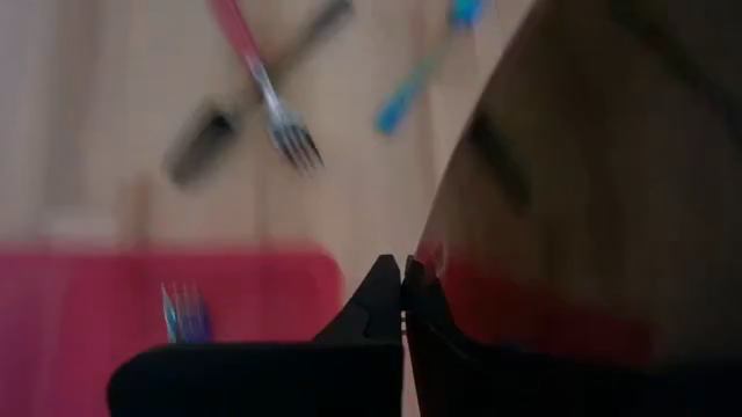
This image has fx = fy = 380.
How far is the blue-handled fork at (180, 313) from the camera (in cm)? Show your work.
Real size ≈ 2.7 cm
Endpoints: (165, 316), (206, 310)
Apparent size = sqrt((206 - 165)^2 + (316 - 310)^2) = 41 px
Distance = focal length * real size / apparent size = 380 * 2.7 / 41 = 25.0 cm
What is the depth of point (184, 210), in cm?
26.4
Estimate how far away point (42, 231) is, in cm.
24.4
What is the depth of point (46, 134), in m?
0.254
